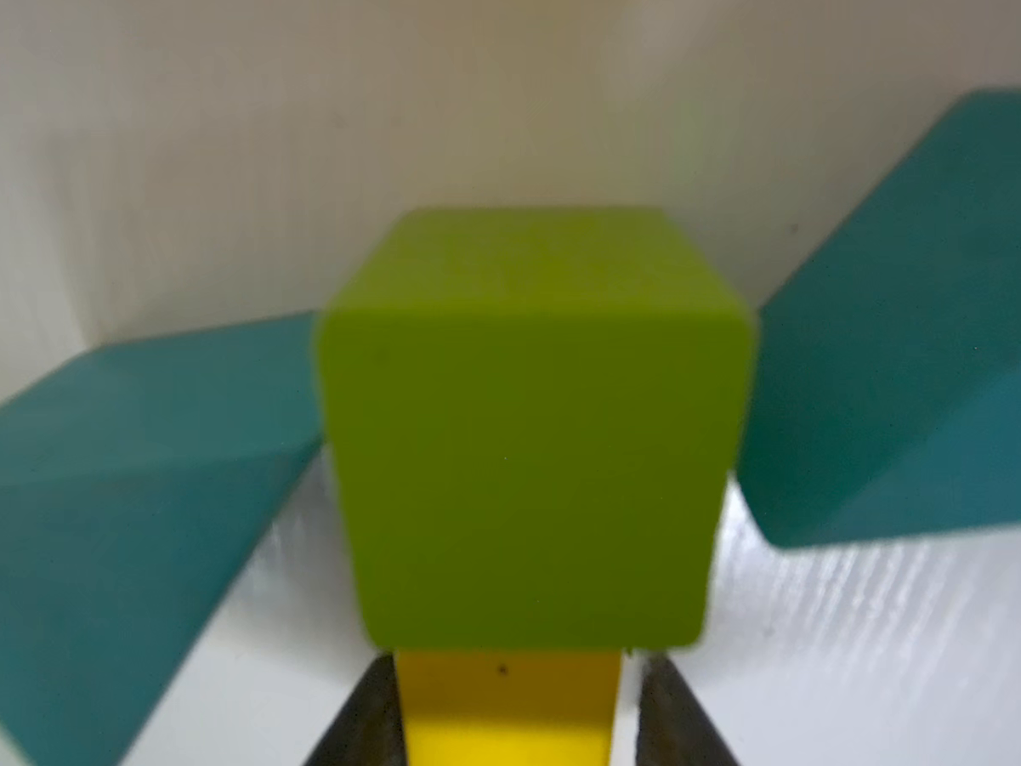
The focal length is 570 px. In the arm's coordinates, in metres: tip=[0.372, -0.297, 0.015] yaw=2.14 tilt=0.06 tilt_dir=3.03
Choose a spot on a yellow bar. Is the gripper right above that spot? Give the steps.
Yellow bar: at (506, 718)
Going straight down, the gripper lands at: (526, 687)
Gap right in the picture: about -0.003 m
Gap up in the picture: about 0.014 m, after correcting for the viewing angle (in raw pixels, the point is below the landing spot)
Picture right, in the arm's axes = (cos(yaw), sin(yaw)) = (cos(2.14), sin(2.14)) = (-0.539, 0.842)
Picture up, in the arm's axes = (-sin(yaw), cos(yaw)) = (-0.842, -0.539)
Move = gap right * picture right + gap up * picture up = -0.003 * (-0.539, 0.842) + 0.014 * (-0.842, -0.539) = (-0.010, -0.010) m
Goal = tip + move = (0.372, -0.297) + (-0.010, -0.010) = (0.362, -0.307) m
Length of the move = sqrt((-0.010)^2 + (-0.010)^2) = 0.014 m
Lined up (within 0.02 m)? 0.014 < 0.02, so yes
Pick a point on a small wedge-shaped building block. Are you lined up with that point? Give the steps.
Small wedge-shaped building block: at (64, 538)
Going straight down, the gripper lands at: (526, 687)
Gap right in the picture: about -0.039 m
Gap up in the picture: about 0.054 m
Picture right, in the arm's axes = (cos(yaw), sin(yaw)) = (cos(2.14), sin(2.14)) = (-0.539, 0.842)
Picture up, in the arm's axes = (-sin(yaw), cos(yaw)) = (-0.842, -0.539)
Move = gap right * picture right + gap up * picture up = -0.039 * (-0.539, 0.842) + 0.054 * (-0.842, -0.539) = (-0.024, -0.062) m
Goal = tip + move = (0.372, -0.297) + (-0.024, -0.062) = (0.348, -0.359) m
Length of the move = sqrt((-0.024)^2 + (-0.062)^2) = 0.066 m
Lined up (within 0.02 m)? 0.066 >= 0.02, so no
